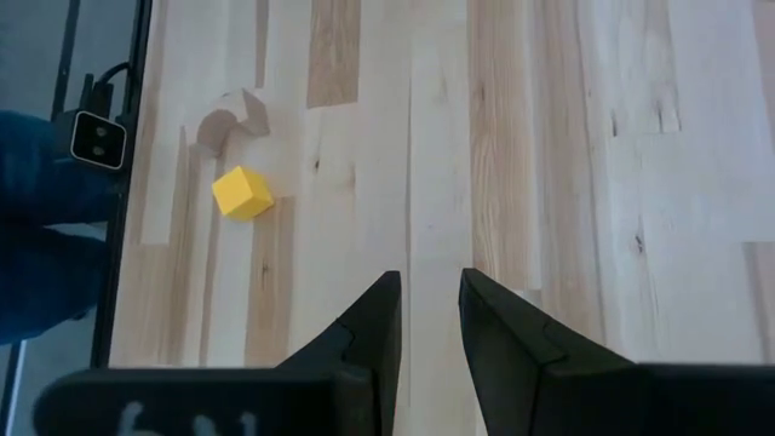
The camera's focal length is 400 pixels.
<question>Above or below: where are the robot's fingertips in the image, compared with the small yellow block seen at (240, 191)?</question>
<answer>The robot's fingertips appear below the small yellow block seen at (240, 191) in the image.</answer>
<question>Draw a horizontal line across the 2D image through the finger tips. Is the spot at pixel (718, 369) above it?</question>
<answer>No.</answer>
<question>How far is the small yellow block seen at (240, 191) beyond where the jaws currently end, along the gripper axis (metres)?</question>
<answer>0.190 metres ahead.</answer>
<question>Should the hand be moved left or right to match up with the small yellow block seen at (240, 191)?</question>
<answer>Looks like left.</answer>
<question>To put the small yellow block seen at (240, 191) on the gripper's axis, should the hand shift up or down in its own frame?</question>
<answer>The gripper should go down.</answer>
